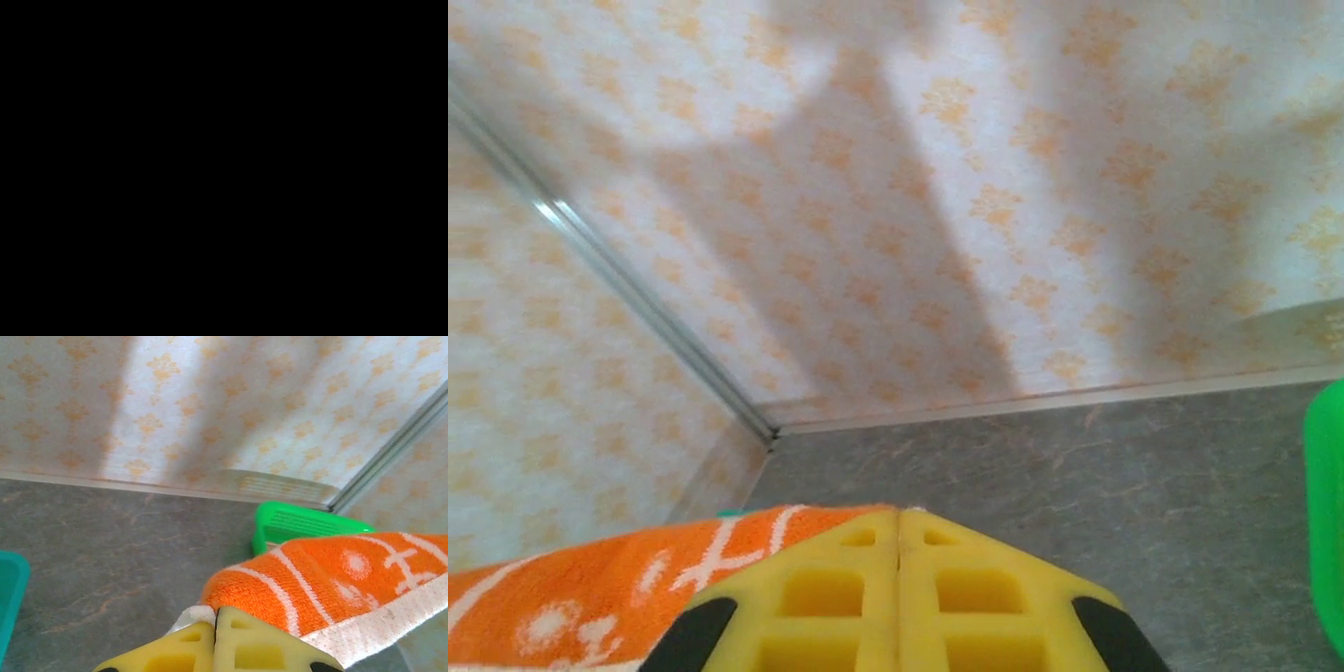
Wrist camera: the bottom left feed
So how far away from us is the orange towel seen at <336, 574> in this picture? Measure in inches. ~6.4in
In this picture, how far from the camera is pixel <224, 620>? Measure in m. ~0.085m
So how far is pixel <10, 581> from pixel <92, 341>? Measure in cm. ~39.1cm
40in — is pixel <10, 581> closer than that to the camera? yes
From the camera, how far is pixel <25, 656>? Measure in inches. ~17.6in
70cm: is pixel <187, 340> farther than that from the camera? no
